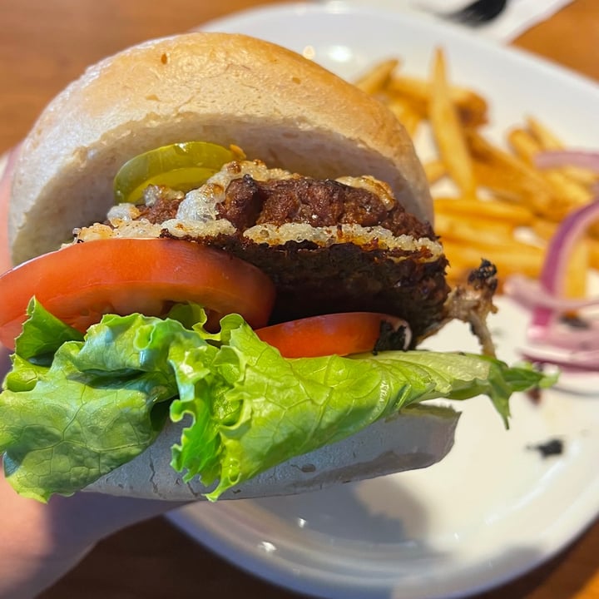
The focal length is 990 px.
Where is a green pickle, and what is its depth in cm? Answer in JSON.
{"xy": [170, 168], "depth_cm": 28.3}
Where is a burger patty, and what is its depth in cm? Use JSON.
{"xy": [294, 205], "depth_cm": 27.1}
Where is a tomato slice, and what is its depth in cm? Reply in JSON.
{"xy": [329, 334], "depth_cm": 28.1}
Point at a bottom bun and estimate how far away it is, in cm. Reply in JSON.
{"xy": [298, 472], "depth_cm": 28.2}
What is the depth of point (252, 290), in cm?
27.7
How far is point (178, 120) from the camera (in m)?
0.279
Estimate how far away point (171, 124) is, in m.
0.279
